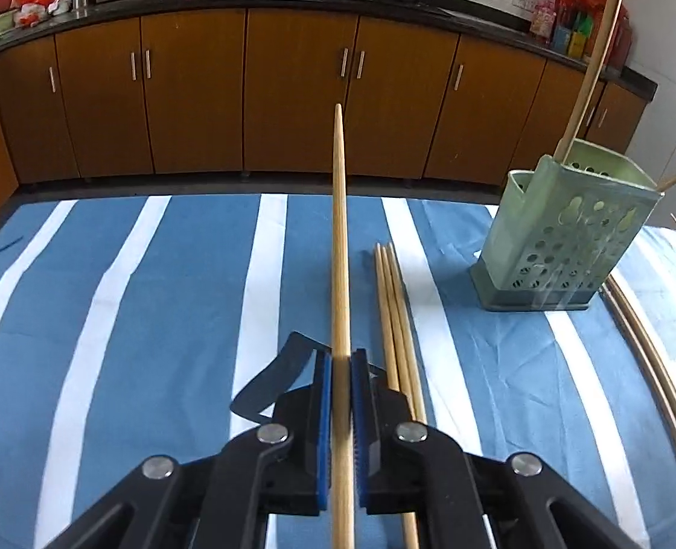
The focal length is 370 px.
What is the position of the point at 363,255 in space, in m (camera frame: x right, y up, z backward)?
(0.022, 0.017, -0.332)

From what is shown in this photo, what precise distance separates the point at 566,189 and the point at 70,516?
38.1 cm

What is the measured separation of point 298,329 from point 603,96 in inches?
71.59

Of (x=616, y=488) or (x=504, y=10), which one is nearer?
(x=616, y=488)

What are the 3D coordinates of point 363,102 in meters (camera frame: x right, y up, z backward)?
(0.094, 0.640, -1.272)

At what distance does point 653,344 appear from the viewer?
0.906 feet

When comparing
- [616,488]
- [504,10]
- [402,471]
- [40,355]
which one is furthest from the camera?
[504,10]

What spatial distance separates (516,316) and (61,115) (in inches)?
63.98

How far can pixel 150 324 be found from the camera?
25.4cm

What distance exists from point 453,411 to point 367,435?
179 mm

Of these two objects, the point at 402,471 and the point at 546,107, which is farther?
the point at 546,107

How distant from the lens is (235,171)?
4.789 feet

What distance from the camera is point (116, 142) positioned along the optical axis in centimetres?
122.3

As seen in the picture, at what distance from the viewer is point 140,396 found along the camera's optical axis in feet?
0.697

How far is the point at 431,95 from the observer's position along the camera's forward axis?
1.269m

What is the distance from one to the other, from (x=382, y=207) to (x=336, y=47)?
1.007 meters

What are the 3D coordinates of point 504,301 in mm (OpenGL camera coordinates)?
(142, -23, -294)

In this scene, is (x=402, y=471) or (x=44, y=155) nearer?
(x=402, y=471)

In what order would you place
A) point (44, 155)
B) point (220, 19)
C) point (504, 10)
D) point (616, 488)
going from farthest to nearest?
1. point (504, 10)
2. point (44, 155)
3. point (220, 19)
4. point (616, 488)

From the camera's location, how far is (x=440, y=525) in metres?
0.049

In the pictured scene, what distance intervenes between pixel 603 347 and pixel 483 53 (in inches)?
50.59

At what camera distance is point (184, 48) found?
1.020 meters

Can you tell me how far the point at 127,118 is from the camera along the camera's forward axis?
1.162 meters
